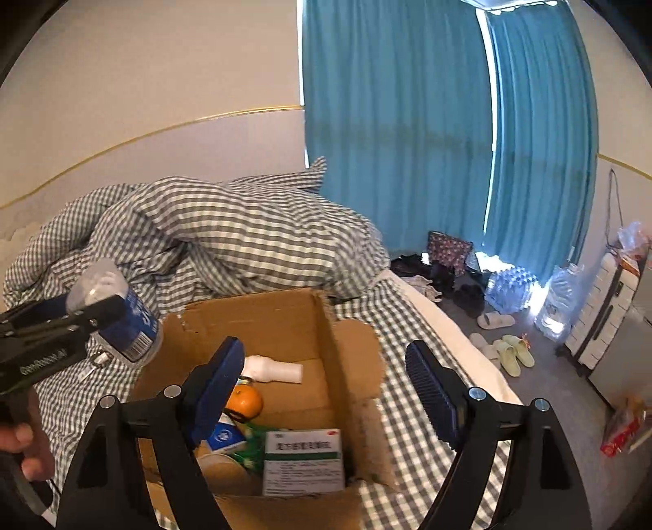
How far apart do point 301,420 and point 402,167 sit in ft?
5.283

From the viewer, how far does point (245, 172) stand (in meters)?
1.246

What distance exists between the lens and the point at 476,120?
1.425 metres

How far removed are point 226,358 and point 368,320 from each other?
431 millimetres

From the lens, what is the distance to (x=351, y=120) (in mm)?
1289

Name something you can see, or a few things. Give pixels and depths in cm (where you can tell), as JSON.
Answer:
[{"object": "heaped checked duvet", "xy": [228, 232], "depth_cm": 37.3}, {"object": "small blue-and-white packet", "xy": [222, 436], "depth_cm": 27.1}, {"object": "white bottle", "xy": [272, 369], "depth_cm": 37.3}, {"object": "bed", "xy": [411, 335]}, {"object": "round lid-like disc", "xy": [222, 469], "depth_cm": 23.8}, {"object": "green-and-white medicine box", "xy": [304, 461], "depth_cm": 19.2}]

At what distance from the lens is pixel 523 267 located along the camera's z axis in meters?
1.617

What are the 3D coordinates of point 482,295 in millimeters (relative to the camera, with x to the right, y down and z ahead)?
(1061, 151, 1468)

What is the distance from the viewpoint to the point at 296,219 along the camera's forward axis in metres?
0.432

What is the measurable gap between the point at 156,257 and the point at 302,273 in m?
0.366

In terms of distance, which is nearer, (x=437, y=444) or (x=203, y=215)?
(x=437, y=444)

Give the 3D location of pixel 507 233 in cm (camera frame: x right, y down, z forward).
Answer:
(154.0, -33.8, 172.2)

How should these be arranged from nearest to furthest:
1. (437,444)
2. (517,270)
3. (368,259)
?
(437,444) → (368,259) → (517,270)

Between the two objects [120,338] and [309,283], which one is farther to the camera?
[309,283]

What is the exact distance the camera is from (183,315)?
14.00 inches

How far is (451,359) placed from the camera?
0.379m

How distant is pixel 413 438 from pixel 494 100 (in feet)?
7.663

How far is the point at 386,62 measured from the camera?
1.133 meters
